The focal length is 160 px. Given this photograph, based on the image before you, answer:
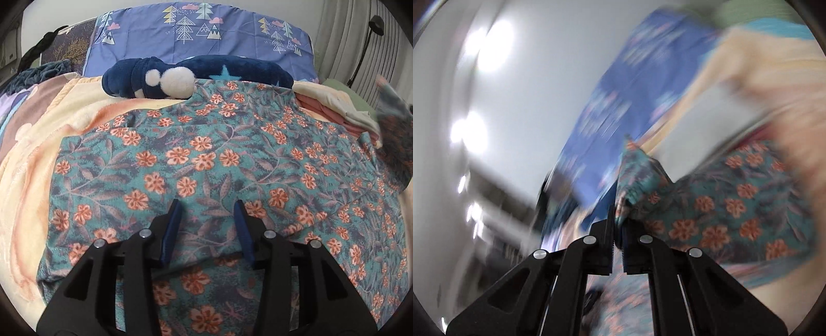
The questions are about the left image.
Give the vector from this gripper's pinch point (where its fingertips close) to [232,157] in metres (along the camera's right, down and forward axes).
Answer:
(0.023, -0.042, 0.012)

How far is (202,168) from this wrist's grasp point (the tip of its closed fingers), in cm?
3.3

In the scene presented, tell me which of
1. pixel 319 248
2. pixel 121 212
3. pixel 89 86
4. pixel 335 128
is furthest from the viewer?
pixel 89 86

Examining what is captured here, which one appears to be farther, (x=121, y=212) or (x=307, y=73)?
(x=307, y=73)

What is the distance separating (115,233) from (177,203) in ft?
0.172

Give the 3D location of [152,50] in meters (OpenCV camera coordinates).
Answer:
(-0.294, -0.611, 0.639)

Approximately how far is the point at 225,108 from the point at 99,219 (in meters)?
0.195

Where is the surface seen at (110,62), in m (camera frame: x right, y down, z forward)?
(-0.502, -0.531, 0.574)

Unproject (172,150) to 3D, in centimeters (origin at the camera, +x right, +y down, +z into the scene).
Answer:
(-3.2, -1.4, 14.3)

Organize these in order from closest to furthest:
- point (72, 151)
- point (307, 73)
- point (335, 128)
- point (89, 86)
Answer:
point (72, 151) < point (335, 128) < point (89, 86) < point (307, 73)

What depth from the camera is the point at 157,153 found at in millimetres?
140

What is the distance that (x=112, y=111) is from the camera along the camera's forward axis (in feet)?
0.620

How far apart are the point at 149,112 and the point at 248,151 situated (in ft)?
0.422

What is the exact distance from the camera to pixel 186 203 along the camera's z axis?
0.376ft

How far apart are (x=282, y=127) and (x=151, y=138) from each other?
0.172m

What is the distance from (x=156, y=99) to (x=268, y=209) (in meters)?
0.228

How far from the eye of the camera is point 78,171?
0.370 feet

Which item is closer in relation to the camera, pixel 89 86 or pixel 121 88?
pixel 121 88

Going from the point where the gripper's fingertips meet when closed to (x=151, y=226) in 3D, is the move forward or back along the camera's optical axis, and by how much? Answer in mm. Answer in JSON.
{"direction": "back", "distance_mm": 49}

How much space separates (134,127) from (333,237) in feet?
0.737

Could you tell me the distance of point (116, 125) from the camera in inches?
6.21

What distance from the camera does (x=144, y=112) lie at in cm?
17.9

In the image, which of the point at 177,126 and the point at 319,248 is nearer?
the point at 319,248

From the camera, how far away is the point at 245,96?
22.9 cm

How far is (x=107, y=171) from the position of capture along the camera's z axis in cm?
12.0

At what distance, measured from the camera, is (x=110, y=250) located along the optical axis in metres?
0.062

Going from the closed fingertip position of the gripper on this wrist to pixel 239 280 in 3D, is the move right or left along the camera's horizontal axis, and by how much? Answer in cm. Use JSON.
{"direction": "right", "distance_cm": 2.0}
